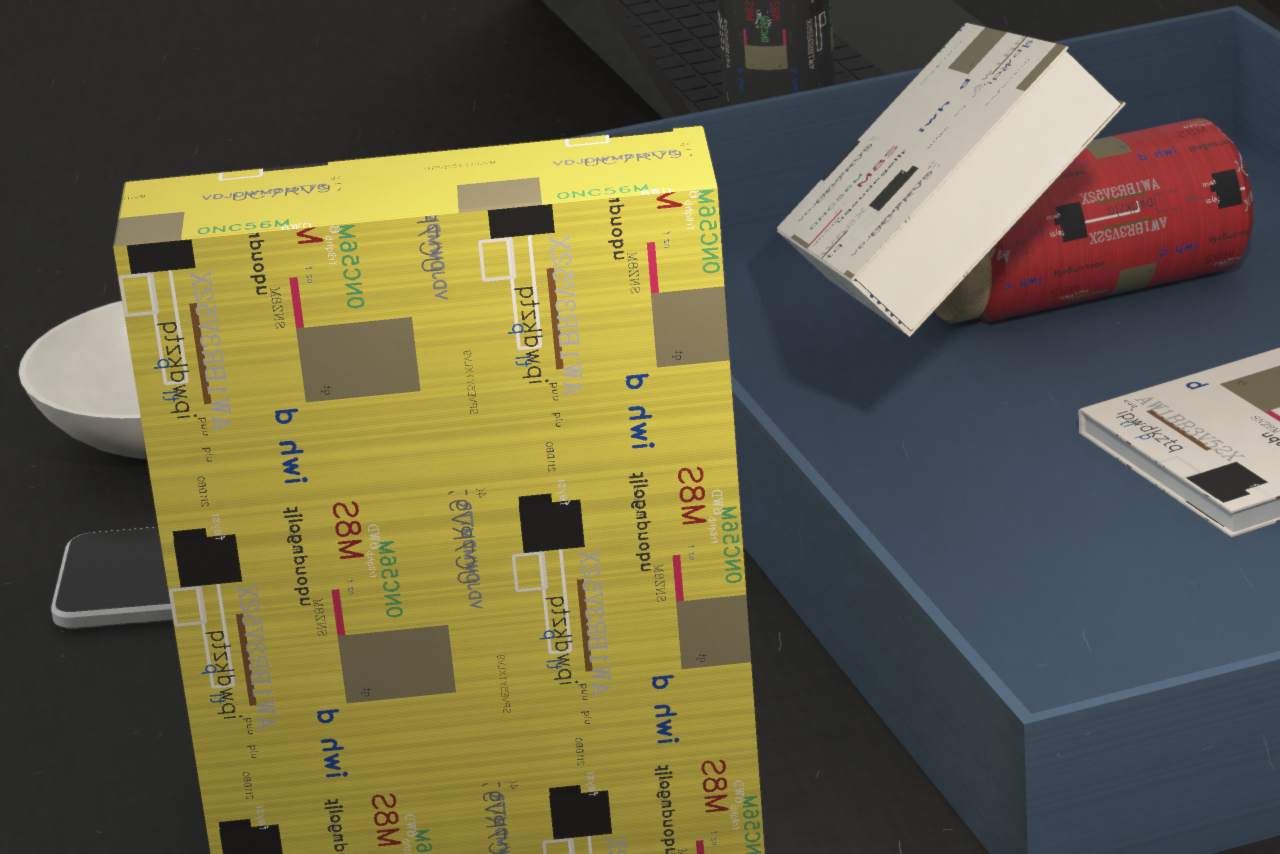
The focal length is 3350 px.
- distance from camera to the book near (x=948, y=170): 1.42 metres.
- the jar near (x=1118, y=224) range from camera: 1.59 metres.
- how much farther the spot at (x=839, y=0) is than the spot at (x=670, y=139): 0.94 metres.
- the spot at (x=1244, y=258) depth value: 1.67 metres.
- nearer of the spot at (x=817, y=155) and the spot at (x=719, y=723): The spot at (x=719, y=723).
